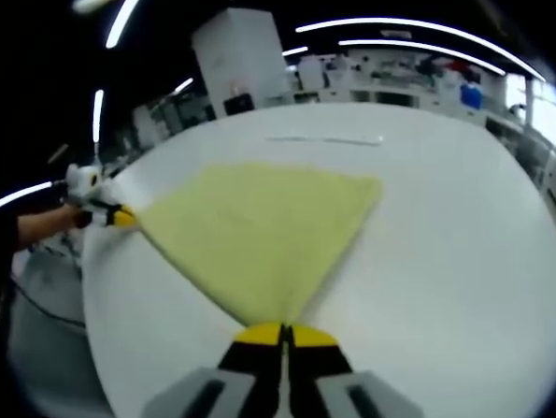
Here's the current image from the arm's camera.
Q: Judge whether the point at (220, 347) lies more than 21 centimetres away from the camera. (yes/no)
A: no
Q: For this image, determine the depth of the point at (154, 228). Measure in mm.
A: 269 millimetres
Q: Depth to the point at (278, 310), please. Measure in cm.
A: 12.2 centimetres
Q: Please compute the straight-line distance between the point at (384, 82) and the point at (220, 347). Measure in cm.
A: 270.1 centimetres
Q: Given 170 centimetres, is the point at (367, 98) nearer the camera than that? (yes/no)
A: no
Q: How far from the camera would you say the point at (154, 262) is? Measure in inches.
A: 8.6 inches
